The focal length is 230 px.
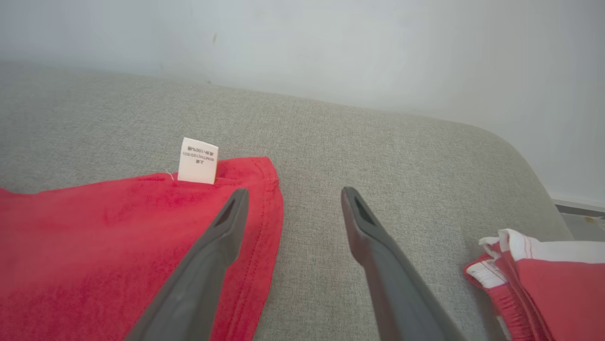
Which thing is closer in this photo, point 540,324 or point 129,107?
point 540,324

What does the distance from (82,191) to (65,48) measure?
457 mm

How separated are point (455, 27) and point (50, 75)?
58.4 centimetres

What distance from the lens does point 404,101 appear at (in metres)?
0.428

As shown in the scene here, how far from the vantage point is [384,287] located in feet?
0.220

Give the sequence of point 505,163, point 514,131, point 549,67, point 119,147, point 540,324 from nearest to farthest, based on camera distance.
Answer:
point 540,324 < point 119,147 < point 505,163 < point 549,67 < point 514,131

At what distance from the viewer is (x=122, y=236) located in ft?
0.502

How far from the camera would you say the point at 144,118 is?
25.5 centimetres

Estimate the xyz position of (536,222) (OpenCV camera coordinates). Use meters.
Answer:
(0.236, 0.035, 0.225)

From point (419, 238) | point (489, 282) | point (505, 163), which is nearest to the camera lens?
point (489, 282)

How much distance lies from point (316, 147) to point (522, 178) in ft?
0.821

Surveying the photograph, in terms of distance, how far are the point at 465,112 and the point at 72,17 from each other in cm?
71.9

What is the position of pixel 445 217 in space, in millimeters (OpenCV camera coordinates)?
(132, 27, 211)

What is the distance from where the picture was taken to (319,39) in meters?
0.363

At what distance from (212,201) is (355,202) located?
0.408ft

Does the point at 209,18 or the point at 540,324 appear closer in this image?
the point at 540,324

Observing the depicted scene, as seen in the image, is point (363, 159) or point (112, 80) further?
point (112, 80)

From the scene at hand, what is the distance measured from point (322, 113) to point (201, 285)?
0.266 metres

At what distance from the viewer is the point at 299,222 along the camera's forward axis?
19.3 cm

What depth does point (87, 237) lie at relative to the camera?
150mm

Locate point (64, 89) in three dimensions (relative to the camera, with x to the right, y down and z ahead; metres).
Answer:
(-0.306, -0.126, 0.281)

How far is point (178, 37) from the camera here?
382 millimetres

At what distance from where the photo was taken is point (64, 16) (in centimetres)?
36.5
